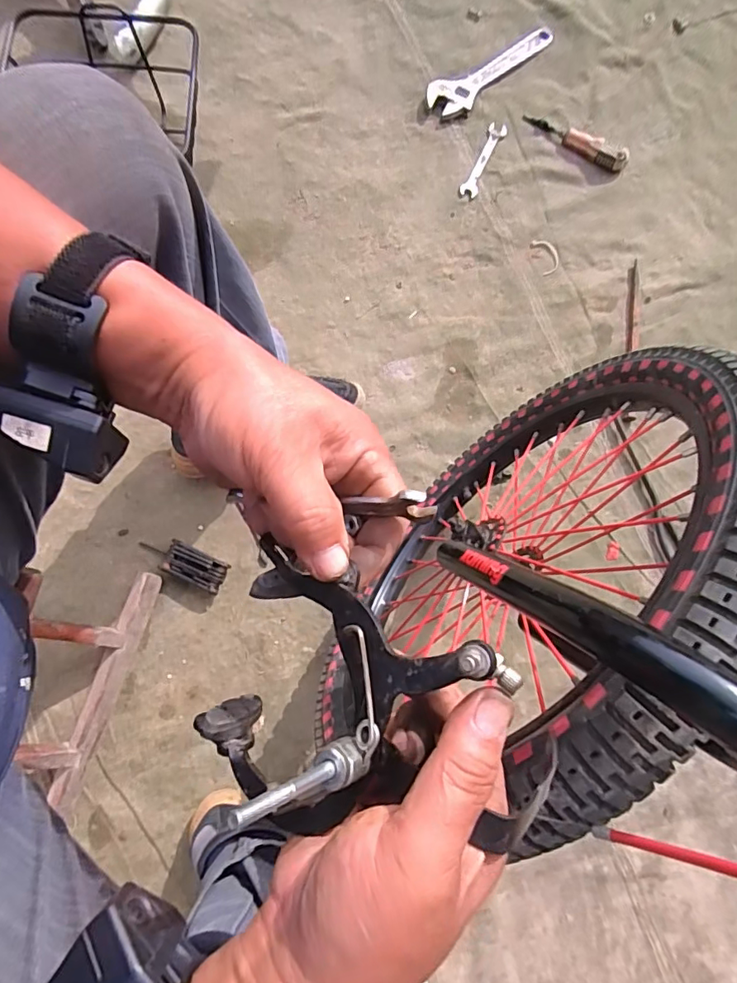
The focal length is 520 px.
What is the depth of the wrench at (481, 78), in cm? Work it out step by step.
Edges: (424, 104), (553, 40)
Real size across the line of sight: about 23.8 cm
Apparent size = sqrt((553 - 424)^2 + (104 - 40)^2) = 144 px
Depth = focal length * real size / apparent size = 520 * 23.8 / 144 = 85.9 cm
